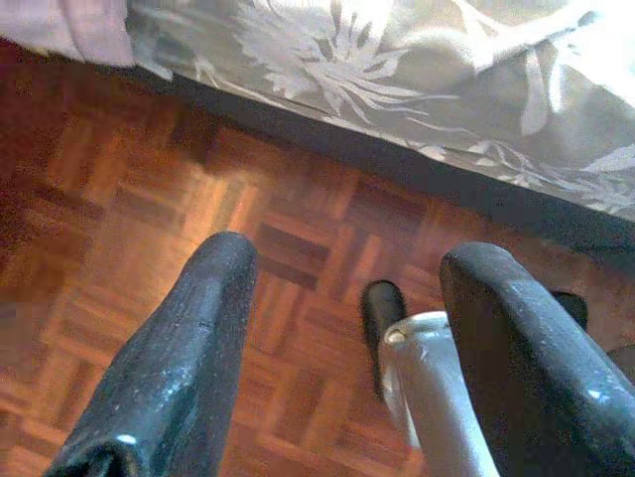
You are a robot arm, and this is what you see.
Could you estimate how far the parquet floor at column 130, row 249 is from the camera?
In camera coordinates, the parquet floor at column 130, row 249 has a depth of 662 mm.
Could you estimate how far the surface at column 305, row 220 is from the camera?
In camera coordinates, the surface at column 305, row 220 has a depth of 669 mm.
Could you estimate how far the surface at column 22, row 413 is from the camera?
In camera coordinates, the surface at column 22, row 413 has a depth of 665 mm.
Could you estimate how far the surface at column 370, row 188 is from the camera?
In camera coordinates, the surface at column 370, row 188 has a depth of 668 mm.
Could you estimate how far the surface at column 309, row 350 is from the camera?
In camera coordinates, the surface at column 309, row 350 has a depth of 662 mm.
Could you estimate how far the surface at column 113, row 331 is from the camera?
In camera coordinates, the surface at column 113, row 331 has a depth of 657 mm.
